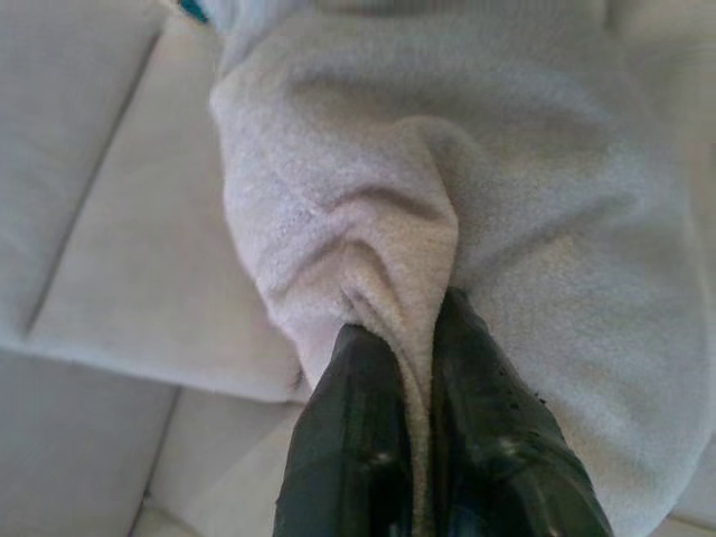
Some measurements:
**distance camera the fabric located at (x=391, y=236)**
About 3.1 inches

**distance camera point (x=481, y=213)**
About 3.7 inches

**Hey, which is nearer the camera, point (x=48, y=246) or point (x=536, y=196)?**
Point (x=536, y=196)

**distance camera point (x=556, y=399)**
About 4.1 inches

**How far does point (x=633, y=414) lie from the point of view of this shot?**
About 4.2 inches

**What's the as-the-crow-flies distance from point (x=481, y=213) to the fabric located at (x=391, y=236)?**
About 1.0 inches

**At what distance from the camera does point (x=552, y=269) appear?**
About 4.0 inches

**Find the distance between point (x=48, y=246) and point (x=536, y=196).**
About 25.7 inches

